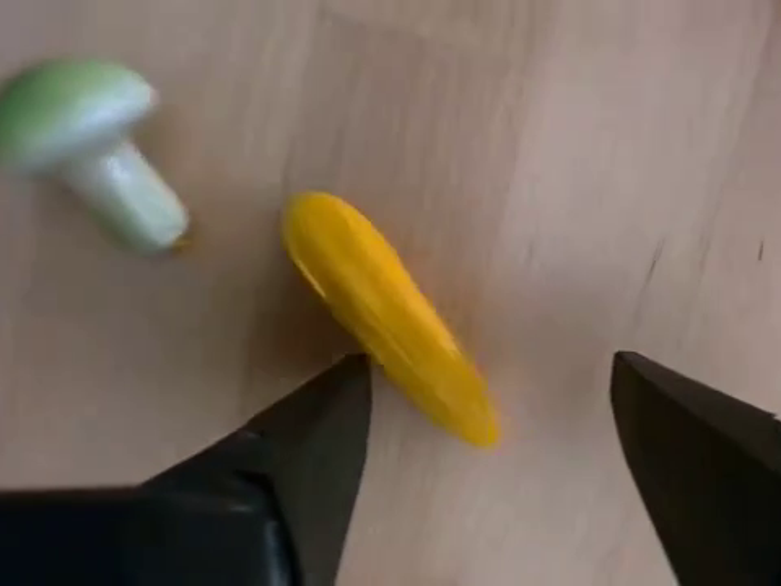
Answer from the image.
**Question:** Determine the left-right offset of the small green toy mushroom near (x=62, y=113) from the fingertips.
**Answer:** The left/right displacement of the small green toy mushroom relative to the tool tip is 0.070 m to the left.

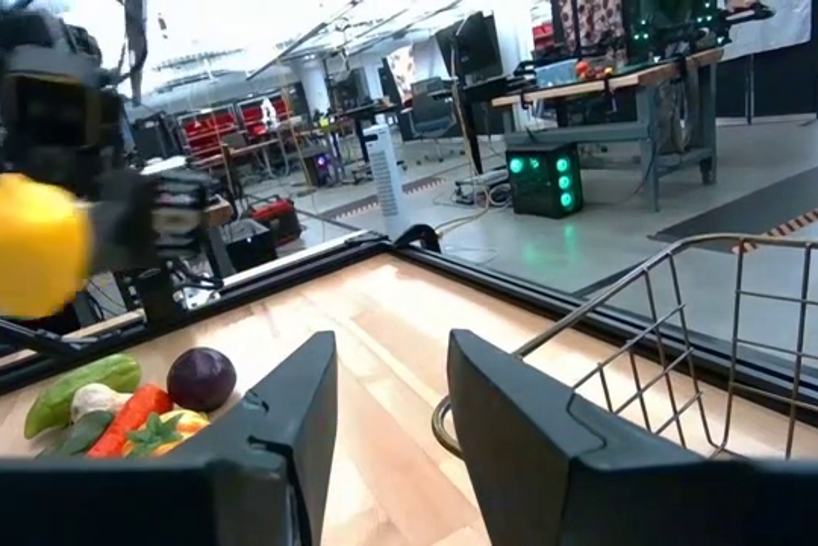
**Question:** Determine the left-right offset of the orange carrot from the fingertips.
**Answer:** The left/right displacement of the orange carrot relative to the tool tip is 0.192 m to the left.

